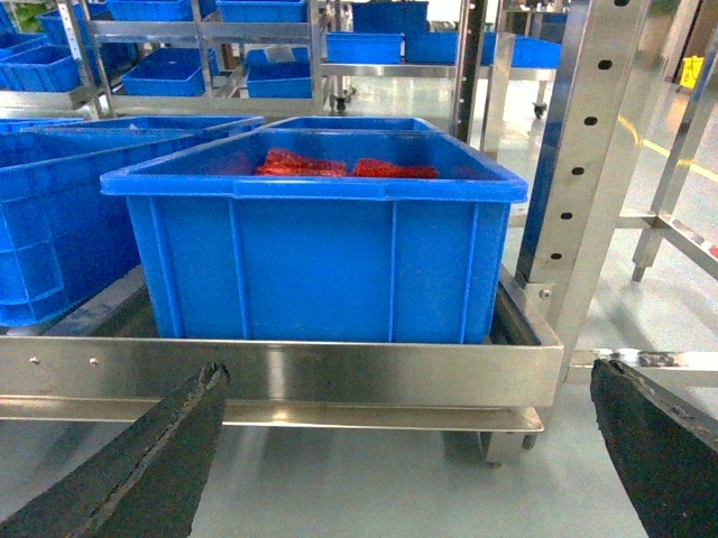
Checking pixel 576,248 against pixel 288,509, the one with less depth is pixel 576,248.
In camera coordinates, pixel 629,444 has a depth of 0.09 meters.
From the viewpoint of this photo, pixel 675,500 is 0.08 meters away.
